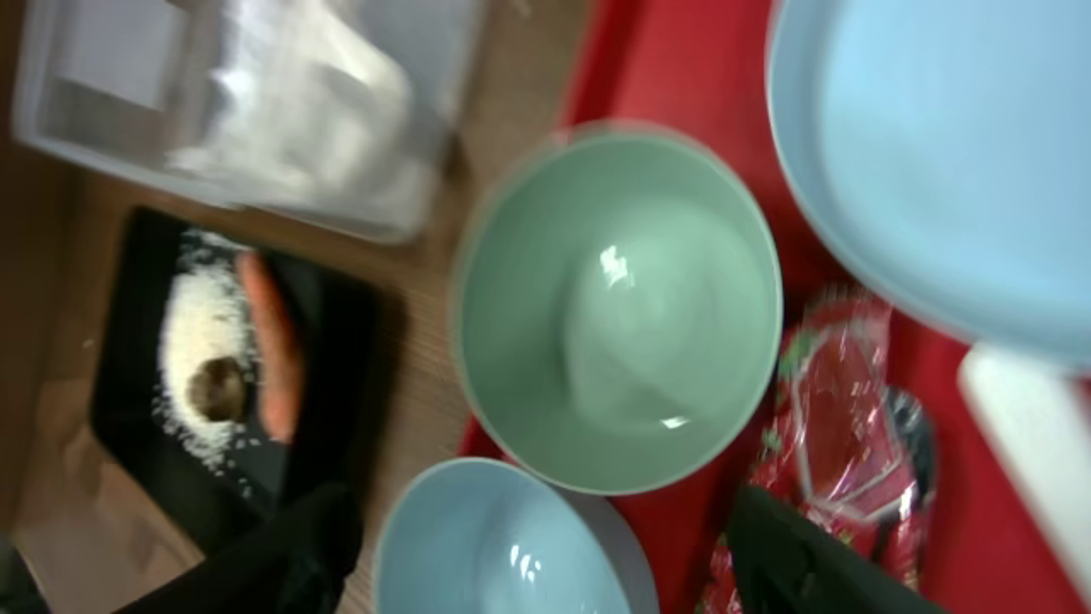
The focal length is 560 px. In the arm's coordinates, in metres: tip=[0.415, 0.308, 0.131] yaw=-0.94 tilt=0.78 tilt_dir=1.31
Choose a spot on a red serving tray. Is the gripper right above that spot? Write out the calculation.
Red serving tray: at (672, 67)
Going straight down, the gripper lands at: (685, 460)
Error right in the image ≈ -0.012 m
Error up in the image ≈ 0.149 m
Image right, in the arm's axes = (cos(yaw), sin(yaw)) = (cos(-0.94), sin(-0.94)) = (0.590, -0.808)
Image up, in the arm's axes = (-sin(yaw), cos(yaw)) = (0.808, 0.590)
Move = error right × image right + error up × image up = -0.012 × (0.590, -0.808) + 0.149 × (0.808, 0.590) = (0.113, 0.098) m
Goal = tip + move = (0.415, 0.308) + (0.113, 0.098) = (0.528, 0.406) m
Length of the move = √(0.113² + 0.098²) = 0.150 m
Lined up (within 0.02 m)? 0.150 ≥ 0.02, so no
